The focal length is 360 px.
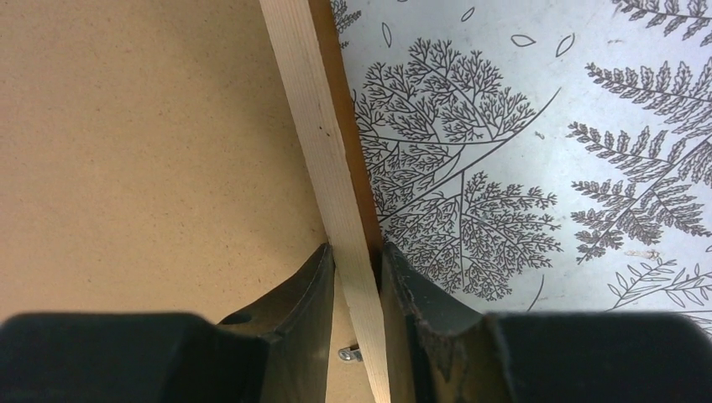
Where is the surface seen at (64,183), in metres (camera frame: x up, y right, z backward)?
(0.011, -0.141, -0.171)

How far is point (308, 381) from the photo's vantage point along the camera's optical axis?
79 millimetres

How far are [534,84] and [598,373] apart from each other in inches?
4.18

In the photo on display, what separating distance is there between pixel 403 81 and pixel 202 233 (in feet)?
0.361

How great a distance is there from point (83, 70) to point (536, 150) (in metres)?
0.175

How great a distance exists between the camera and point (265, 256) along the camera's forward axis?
162mm

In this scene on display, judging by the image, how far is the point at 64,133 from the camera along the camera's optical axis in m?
0.158

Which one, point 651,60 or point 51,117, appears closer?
point 651,60

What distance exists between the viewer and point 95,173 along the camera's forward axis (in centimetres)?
16.4

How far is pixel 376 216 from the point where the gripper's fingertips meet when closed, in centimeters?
1.6

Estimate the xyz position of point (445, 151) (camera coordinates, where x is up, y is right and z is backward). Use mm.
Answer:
(20, 31, -131)

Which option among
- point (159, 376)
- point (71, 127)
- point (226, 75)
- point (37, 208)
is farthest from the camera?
point (37, 208)

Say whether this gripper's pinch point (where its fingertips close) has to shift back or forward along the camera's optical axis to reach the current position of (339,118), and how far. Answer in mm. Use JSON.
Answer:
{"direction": "back", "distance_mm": 29}

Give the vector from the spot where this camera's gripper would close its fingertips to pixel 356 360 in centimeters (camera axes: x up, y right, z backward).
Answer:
(-5.7, -0.1, -2.6)

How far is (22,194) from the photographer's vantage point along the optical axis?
181 millimetres

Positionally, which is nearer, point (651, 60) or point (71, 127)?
point (651, 60)

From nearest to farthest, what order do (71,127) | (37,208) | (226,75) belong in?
(226,75)
(71,127)
(37,208)

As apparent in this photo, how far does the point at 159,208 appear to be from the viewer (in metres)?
0.164

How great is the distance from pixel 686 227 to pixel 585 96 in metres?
0.060

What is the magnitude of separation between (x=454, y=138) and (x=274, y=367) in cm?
10.1

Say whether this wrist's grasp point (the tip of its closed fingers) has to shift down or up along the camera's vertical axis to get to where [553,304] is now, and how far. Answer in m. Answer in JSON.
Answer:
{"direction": "down", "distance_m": 0.022}

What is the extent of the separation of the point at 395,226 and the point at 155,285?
13.0cm

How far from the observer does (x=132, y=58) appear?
5.37 inches

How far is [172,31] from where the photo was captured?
129 mm

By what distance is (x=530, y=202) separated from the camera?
132 millimetres

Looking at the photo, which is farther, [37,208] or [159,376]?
[37,208]

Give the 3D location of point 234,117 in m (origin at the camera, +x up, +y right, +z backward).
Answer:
(0.033, -0.047, -0.137)
